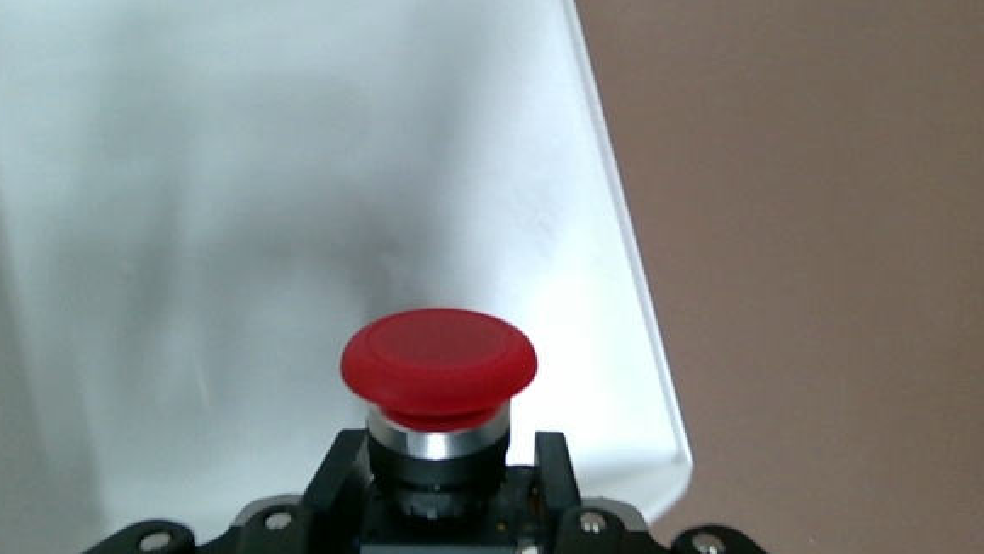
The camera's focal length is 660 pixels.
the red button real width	1.5 inches
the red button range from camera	4.9 inches
